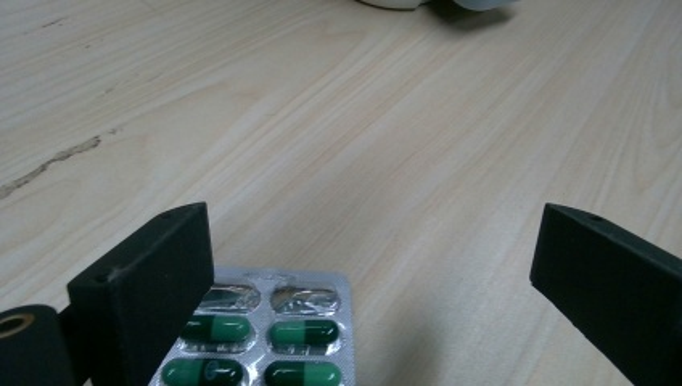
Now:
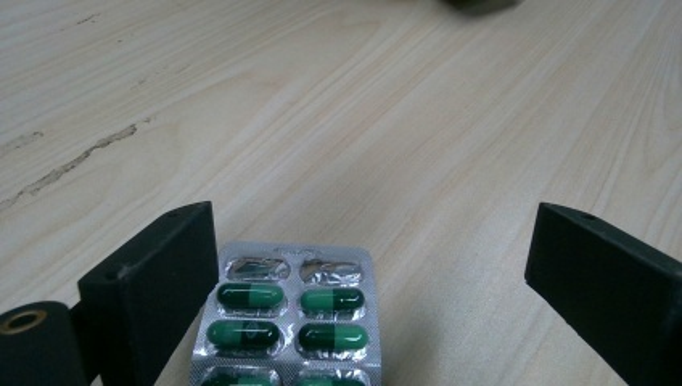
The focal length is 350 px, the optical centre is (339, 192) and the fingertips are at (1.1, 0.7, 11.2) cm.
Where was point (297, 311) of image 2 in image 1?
[266, 345]
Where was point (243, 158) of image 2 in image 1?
[215, 174]
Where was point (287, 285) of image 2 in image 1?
[255, 315]
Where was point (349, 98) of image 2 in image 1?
[331, 111]
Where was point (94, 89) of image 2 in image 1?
[56, 97]
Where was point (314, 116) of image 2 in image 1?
[293, 129]
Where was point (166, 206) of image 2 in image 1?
[129, 225]
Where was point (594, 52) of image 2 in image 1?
[582, 66]
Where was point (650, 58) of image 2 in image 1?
[638, 74]
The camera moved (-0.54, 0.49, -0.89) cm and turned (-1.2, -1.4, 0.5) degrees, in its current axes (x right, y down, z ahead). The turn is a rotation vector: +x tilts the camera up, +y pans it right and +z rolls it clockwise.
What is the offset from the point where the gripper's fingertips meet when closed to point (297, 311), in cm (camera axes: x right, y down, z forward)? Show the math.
Match in image 1: (266, 345)
Lens distortion: small
Without the rotation = (266, 345) rotated by (1.2, 1.4, -0.5) degrees = (277, 336)
Disparity in y = 336 - 311 = 25 px
Pixels from centre = 336 - 192 = 144 px
Depth = (focal length * move down - pixels from centre * move ahead) / disparity = (350 * 0.49 - 144 * (-0.89)) / 25 = (171.5 - (-128.16)) / 25 = 299.66 / 25 = 12.0 cm
Right of the camera = (x - centre x) * depth / focal length = (297 - 339) * 12.0 / 350 = -1.4 cm
Down from the camera = (y - centre y) * depth / focal length = (311 - 192) * 12.0 / 350 = 4.1 cm
From the fingertips = (right, down, depth) - fingertips = (-1.4, 4.1, 12.0) - (1.1, 0.7, 11.2) = (-2.5, 3.4, 0.8) cm
Between the fingers? no
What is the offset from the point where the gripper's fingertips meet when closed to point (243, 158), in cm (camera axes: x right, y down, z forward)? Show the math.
Match in image 1: (215, 174)
Lens distortion: small
Without the rotation = (215, 174) rotated by (1.2, 1.4, -0.5) degrees = (224, 168)
Disparity in x = 224 - 243 = -19 px
Pixels from centre = 224 - 339 = -115 px
Depth = (focal length * move right - pixels from centre * move ahead) / disparity = (350 * (-0.54) - (-115) * (-0.89)) / (-19) = (-189 - 102.35) / (-19) = -291.35 / (-19) = 15.3 cm
Right of the camera = (x - centre x) * depth / focal length = (243 - 339) * 15.3 / 350 = -4.2 cm
Down from the camera = (y - centre y) * depth / focal length = (158 - 192) * 15.3 / 350 = -1.5 cm
From the fingertips = (right, down, depth) - fingertips = (-4.2, -1.5, 15.3) - (1.1, 0.7, 11.2) = (-5.3, -2.2, 4.1) cm
Between the fingers? no
